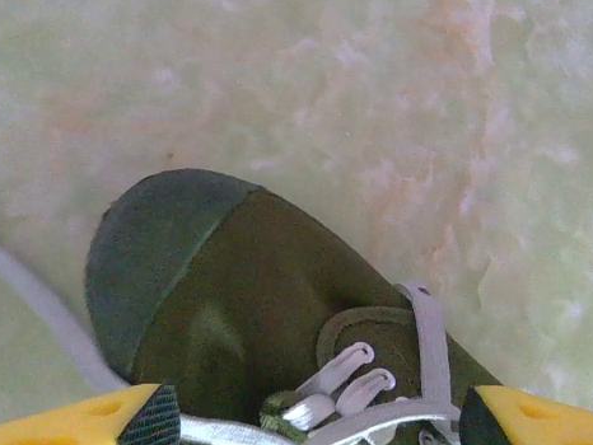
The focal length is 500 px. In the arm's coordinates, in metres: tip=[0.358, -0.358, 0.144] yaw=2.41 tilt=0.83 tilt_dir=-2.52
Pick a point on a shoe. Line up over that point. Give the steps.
Shoe: pixel (238, 286)
Going straight down, the gripper lands at: (264, 375)
Offset right in the image ≈ -0.011 m
Offset up in the image ≈ 0.030 m
Image right, in the arm's axes = (cos(yaw), sin(yaw)) = (cos(2.41), sin(2.41)) = (-0.744, 0.668)
Image up, in the arm's axes = (-sin(yaw), cos(yaw)) = (-0.668, -0.744)
Move = offset right · image right + offset up · image up = -0.011 · (-0.744, 0.668) + 0.030 · (-0.668, -0.744) = (-0.012, -0.030) m
Goal = tip + move = (0.358, -0.358) + (-0.012, -0.030) = (0.346, -0.388) m
Length of the move = √((-0.012)² + (-0.030)²) = 0.032 m
Lined up already (within 0.02 m)? 0.032 ≥ 0.02, so no
